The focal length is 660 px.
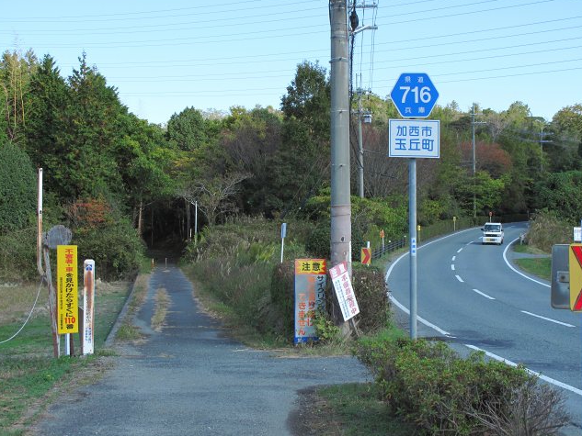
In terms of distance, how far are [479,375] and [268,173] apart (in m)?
48.9

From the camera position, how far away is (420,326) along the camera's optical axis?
1655 centimetres

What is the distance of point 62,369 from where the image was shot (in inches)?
373

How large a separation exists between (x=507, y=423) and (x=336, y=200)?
700 centimetres

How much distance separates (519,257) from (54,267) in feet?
94.4

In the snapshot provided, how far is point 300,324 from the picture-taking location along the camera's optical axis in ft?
39.3

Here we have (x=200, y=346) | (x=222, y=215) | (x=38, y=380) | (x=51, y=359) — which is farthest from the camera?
(x=222, y=215)

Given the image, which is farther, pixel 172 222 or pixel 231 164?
pixel 172 222

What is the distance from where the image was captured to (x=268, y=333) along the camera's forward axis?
1361cm

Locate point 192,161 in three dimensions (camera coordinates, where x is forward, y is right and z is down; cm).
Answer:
(6001, -889, -515)

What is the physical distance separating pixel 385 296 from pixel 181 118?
56.9 metres

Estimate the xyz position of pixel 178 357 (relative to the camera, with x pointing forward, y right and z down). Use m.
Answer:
(11.29, -1.90, 2.37)

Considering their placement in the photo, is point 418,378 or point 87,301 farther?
point 87,301

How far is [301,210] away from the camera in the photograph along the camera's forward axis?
163 ft

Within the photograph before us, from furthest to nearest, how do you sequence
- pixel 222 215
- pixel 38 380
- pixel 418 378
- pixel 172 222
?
pixel 172 222 > pixel 222 215 > pixel 38 380 > pixel 418 378

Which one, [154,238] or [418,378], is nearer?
[418,378]

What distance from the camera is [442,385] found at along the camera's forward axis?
5.33 m

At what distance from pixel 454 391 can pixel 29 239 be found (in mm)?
39496

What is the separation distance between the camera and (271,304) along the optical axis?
15.3m

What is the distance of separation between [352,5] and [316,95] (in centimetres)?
3593

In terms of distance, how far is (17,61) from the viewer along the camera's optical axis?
52850 mm

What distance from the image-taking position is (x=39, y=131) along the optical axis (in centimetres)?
4839

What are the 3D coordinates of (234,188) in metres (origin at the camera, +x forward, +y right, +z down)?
(54.65, -4.62, -2.42)
